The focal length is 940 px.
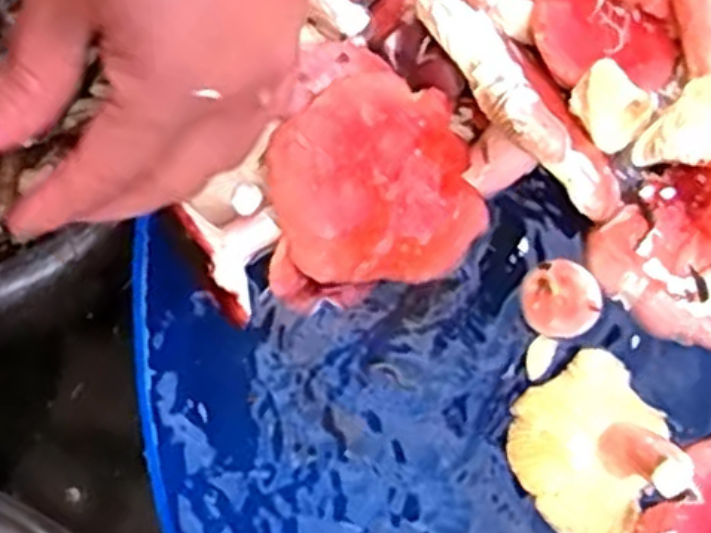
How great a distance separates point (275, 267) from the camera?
0.371m

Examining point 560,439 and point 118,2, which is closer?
point 118,2

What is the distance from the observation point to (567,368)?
369 mm

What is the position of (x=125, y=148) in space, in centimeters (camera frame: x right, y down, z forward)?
(-6.4, -3.3, 26.4)

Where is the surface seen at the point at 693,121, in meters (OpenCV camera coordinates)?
(0.136, -0.058, 0.381)

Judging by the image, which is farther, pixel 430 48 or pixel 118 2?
pixel 430 48

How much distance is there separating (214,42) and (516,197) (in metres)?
0.183

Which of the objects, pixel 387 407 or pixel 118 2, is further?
pixel 387 407

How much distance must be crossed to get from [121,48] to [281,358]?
152 mm

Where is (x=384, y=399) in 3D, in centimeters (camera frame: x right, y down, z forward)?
(1.1, 5.1, 35.9)

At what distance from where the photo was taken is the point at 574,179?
1.230 feet

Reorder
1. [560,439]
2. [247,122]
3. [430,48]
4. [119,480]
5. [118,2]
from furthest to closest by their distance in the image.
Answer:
[119,480] → [430,48] → [560,439] → [247,122] → [118,2]

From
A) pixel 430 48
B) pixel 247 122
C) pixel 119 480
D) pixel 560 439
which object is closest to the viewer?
pixel 247 122

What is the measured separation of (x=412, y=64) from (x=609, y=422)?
16.4 centimetres

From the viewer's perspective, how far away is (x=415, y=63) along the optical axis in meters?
0.395

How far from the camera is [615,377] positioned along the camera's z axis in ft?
1.202

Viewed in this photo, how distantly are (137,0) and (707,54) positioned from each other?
26.4cm

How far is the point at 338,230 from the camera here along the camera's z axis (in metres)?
0.359

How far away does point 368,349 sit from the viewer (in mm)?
366

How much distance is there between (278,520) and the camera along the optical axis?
343mm

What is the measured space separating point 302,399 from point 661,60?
21.7 centimetres

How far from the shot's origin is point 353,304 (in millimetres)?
381

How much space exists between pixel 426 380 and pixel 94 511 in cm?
27.0
